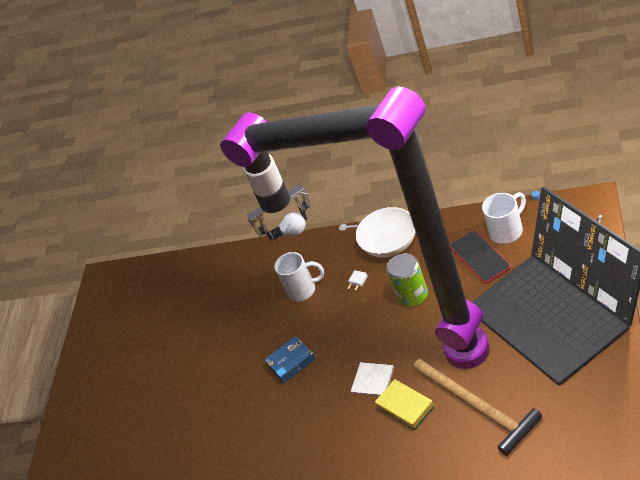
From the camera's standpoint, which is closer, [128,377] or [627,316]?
[627,316]

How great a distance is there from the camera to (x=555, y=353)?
2271 millimetres

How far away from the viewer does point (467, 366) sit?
7.589ft

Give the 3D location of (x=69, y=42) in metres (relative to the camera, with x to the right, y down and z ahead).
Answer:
(-1.157, -0.912, 4.974)

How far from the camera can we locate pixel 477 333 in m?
2.34

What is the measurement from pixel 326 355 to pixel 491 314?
0.39 metres

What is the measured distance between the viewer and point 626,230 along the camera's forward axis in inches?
129.39

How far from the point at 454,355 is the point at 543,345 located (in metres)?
0.19

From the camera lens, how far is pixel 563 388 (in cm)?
222.2

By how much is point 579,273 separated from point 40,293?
2186 mm

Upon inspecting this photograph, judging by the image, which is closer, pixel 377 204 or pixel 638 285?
pixel 638 285

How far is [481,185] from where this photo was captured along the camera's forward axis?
359.2 cm

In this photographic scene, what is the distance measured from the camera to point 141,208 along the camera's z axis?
402.1 centimetres

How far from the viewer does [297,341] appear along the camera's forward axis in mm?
2478

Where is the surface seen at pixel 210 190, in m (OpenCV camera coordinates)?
(-0.404, -0.183, 3.976)

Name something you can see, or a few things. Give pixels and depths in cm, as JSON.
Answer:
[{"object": "mug", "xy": [297, 276], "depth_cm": 253.8}, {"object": "bulb", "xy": [289, 226], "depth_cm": 234.1}]

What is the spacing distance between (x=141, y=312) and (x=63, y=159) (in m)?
1.82

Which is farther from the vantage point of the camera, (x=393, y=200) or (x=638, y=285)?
(x=393, y=200)
